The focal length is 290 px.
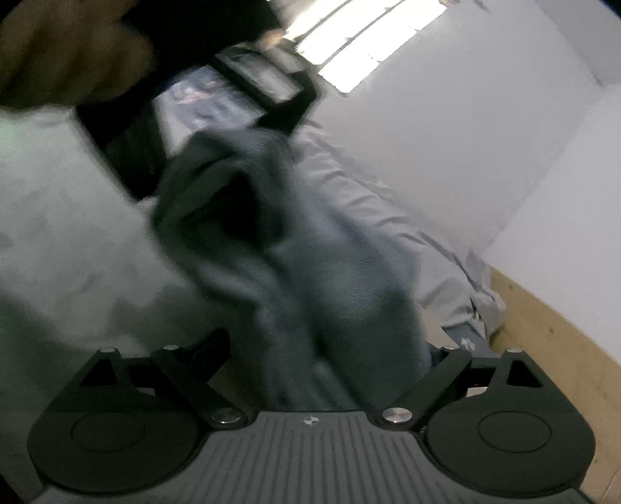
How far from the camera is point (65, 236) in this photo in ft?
0.54

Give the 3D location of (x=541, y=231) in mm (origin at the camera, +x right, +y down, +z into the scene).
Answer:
(1109, -161, 1073)

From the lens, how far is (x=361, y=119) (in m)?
1.31

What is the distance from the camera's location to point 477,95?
120.7 cm

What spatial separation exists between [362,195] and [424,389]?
999mm

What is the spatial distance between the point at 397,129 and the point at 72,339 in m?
1.50

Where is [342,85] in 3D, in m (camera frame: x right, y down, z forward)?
(0.169, -0.982, 1.370)

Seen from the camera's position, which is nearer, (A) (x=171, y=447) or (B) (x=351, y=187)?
(A) (x=171, y=447)

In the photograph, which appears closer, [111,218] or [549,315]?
[111,218]

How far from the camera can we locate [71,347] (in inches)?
4.81

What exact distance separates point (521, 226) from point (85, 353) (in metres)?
1.69

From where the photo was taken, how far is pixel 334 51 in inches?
52.06

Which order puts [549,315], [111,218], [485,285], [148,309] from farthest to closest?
[485,285]
[549,315]
[111,218]
[148,309]

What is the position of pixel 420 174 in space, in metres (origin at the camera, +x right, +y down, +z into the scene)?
(0.552, -0.456, 1.349)

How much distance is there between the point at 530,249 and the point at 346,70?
52.66 inches

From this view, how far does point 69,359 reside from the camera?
116mm

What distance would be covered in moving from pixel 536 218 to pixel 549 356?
2.685 ft

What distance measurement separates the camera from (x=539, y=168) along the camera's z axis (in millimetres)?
1257

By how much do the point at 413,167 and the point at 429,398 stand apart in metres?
1.47

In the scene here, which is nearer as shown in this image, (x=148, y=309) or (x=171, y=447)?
(x=171, y=447)

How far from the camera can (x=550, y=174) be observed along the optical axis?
119.5 cm

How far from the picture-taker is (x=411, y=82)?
4.064 feet

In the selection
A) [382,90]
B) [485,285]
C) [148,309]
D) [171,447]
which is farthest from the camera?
[382,90]
